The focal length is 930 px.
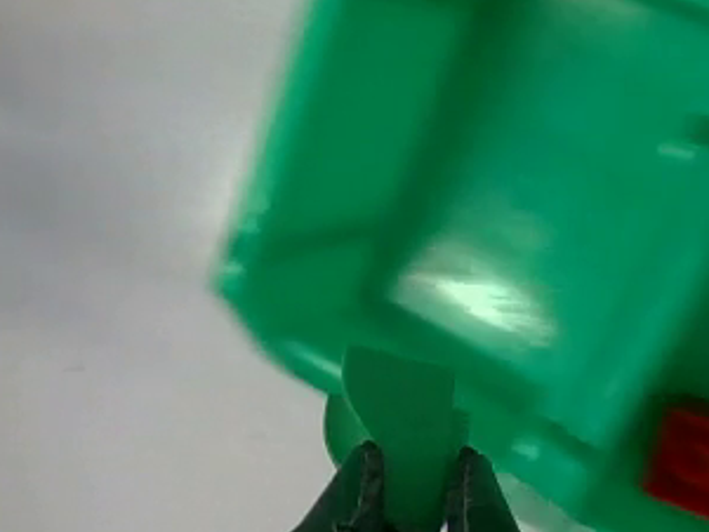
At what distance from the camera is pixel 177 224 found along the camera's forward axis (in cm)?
40.7

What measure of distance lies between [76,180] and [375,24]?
21.5cm

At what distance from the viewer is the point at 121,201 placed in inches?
16.59

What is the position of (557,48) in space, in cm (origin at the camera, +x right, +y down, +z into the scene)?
(6.7, -7.1, 30.6)

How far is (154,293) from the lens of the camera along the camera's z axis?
0.419 meters

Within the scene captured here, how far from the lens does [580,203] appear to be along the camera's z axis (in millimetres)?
310

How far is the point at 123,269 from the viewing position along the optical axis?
1.403 feet

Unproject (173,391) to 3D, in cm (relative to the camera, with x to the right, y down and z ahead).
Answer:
(-8.1, 5.7, 42.4)

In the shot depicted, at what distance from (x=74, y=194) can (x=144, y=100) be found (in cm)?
6.2

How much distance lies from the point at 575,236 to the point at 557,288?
0.064 feet

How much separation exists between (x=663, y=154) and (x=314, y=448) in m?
0.187

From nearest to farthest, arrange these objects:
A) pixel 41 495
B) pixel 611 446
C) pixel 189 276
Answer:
pixel 611 446, pixel 189 276, pixel 41 495

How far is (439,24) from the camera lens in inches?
11.23

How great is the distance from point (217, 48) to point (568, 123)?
0.149 m

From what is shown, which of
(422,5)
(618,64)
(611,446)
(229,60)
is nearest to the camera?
(611,446)

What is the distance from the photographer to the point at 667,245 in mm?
221

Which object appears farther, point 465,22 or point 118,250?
point 118,250

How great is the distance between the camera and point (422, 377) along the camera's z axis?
0.161 m

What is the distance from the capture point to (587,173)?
30.7cm

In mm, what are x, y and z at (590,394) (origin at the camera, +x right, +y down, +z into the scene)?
(62, 34, 239)

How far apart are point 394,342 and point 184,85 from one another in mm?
142

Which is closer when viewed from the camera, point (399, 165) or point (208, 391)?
point (399, 165)

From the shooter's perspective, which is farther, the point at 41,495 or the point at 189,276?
the point at 41,495
